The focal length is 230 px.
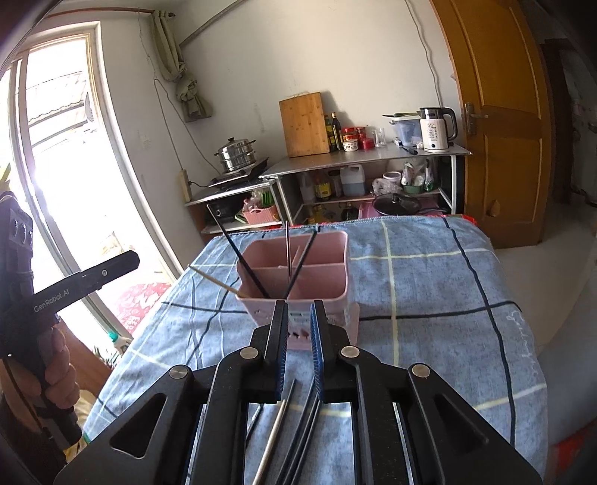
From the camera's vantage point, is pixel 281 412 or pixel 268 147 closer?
pixel 281 412

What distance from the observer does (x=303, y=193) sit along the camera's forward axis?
63.34 inches

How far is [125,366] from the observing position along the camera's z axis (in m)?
0.348

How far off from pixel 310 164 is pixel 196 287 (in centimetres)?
98.8

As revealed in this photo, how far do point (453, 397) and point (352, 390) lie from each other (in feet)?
0.117

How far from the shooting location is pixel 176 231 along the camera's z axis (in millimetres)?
1464

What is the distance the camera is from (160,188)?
1.317 m

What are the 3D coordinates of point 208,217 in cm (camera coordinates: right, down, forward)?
(-69.6, -25.8, 170.5)

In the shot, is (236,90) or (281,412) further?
(236,90)

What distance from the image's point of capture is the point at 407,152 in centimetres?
106.1

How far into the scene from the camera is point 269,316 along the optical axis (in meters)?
0.302

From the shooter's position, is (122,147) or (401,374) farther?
(122,147)

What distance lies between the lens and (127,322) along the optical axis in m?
1.591

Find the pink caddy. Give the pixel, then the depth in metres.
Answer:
[327, 279], 0.291 metres

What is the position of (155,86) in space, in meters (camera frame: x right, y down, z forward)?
(-1.024, -1.189, 1.101)

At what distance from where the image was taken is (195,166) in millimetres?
1586

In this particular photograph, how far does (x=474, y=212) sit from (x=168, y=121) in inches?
86.22

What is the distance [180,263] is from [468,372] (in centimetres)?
169.2
